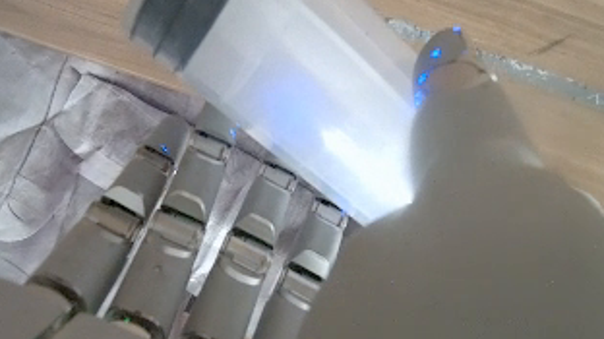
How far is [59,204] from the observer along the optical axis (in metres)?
0.473

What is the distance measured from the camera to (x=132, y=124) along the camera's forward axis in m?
0.512

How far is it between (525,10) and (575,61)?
0.060m

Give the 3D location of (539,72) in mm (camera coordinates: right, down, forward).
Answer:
(153, -56, 329)

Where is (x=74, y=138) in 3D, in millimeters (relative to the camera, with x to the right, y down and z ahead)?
(-272, -35, 491)

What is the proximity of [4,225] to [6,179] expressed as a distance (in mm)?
50

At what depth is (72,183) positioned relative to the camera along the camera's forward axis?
0.482 m

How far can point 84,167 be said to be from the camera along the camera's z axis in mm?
487

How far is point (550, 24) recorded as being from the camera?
283mm

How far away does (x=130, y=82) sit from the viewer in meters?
0.520

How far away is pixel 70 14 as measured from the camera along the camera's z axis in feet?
1.322

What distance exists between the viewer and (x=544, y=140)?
421mm

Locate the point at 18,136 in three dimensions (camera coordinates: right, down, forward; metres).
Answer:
(-0.335, -0.037, 0.476)

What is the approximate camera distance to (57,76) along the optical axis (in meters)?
0.500

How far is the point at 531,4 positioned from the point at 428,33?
60 mm
